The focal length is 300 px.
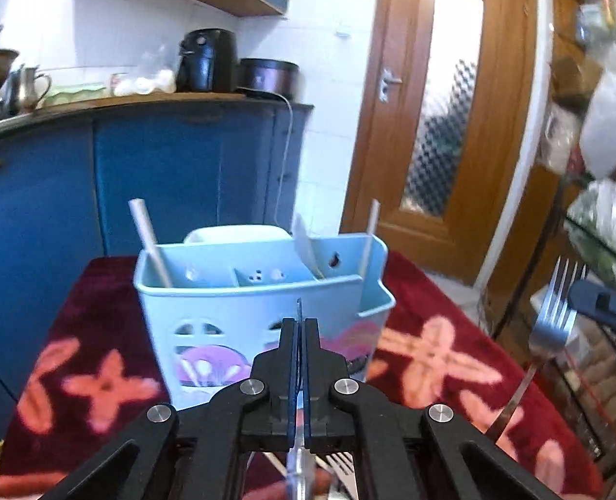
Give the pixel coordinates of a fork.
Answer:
(554, 305)

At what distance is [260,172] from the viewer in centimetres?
122.3

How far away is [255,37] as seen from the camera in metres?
1.393

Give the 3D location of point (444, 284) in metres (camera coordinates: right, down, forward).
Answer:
(0.774, 0.198, 1.572)

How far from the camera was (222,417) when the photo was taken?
6.4 cm

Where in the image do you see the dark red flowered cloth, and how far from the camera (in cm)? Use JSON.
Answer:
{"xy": [430, 305], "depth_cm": 41.7}

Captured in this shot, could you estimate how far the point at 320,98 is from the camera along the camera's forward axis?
4.781 feet

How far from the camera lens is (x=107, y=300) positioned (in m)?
0.325

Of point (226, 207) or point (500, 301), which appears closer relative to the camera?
point (226, 207)

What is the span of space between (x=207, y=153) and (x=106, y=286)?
1.969 feet

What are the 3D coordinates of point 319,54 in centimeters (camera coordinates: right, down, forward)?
(6.4, -104.1, 134.9)

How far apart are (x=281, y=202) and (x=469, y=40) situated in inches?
52.39

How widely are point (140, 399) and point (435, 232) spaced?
1.600 metres

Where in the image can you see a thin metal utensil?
(299, 305)

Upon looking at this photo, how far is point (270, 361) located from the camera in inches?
3.65

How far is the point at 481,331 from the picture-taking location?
365 mm

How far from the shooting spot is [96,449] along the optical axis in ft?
0.508

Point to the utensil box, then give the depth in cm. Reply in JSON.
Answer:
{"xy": [259, 305], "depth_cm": 17.8}

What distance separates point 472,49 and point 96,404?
1.773m

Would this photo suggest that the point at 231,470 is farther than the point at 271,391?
No

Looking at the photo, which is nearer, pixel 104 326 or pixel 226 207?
pixel 104 326
